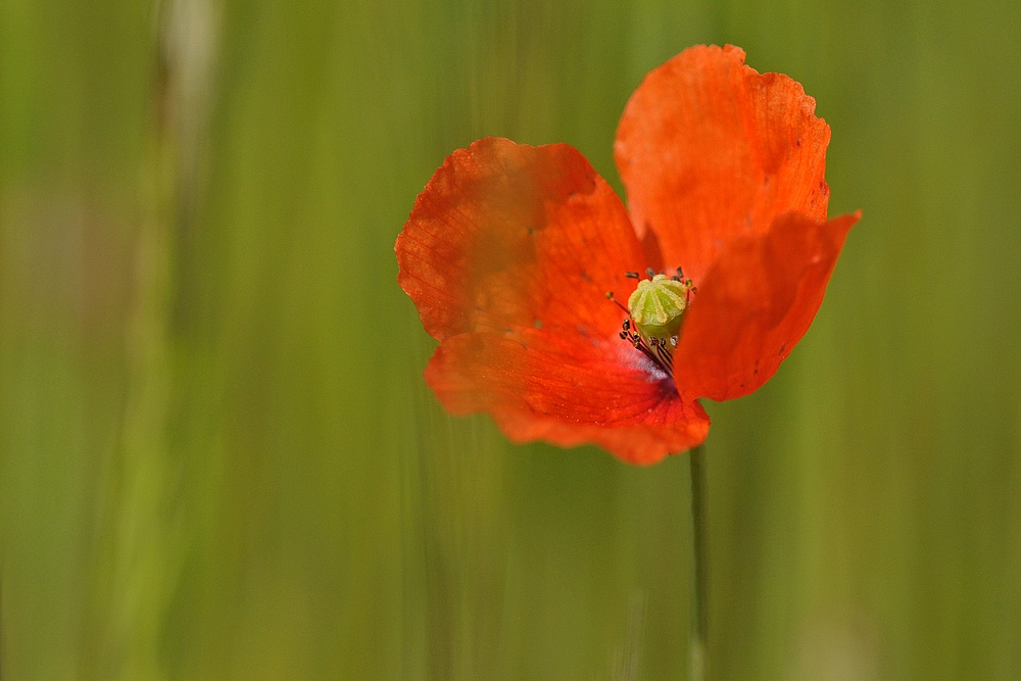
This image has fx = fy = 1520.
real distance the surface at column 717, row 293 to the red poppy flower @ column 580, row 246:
0.036 meters.
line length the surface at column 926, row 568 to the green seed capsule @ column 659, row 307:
0.070 meters.
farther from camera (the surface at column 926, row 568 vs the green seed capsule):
The surface at column 926, row 568.
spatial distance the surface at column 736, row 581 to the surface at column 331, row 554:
0.063 meters.
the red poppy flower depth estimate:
0.195 meters.
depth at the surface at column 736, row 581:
0.232 meters.
